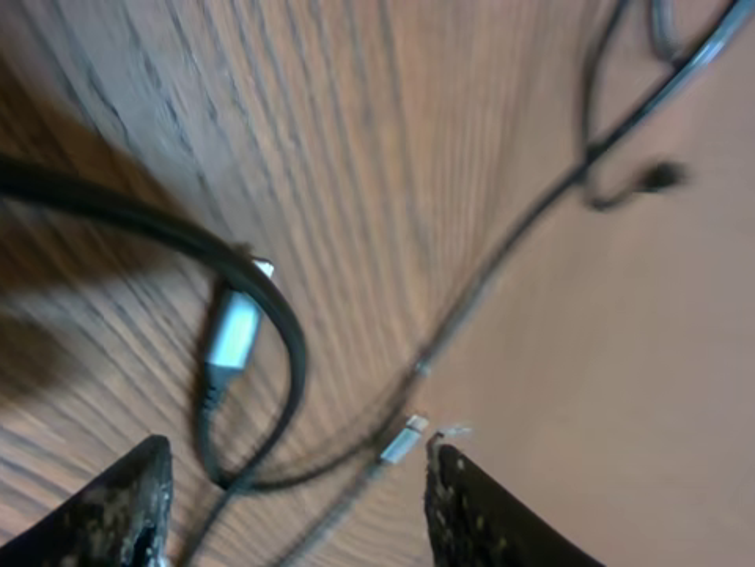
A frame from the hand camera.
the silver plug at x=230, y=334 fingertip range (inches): 1.5
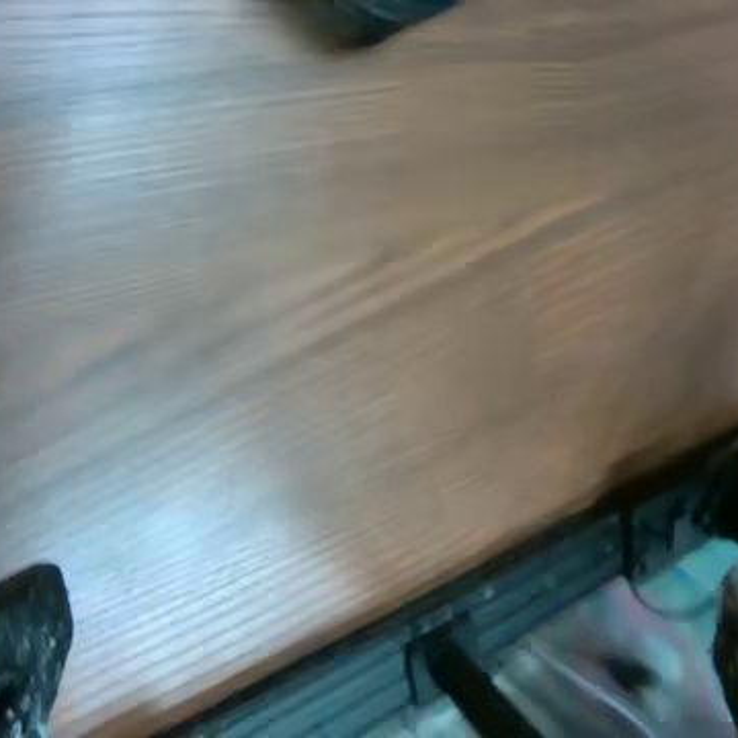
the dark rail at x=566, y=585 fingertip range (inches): 14.7
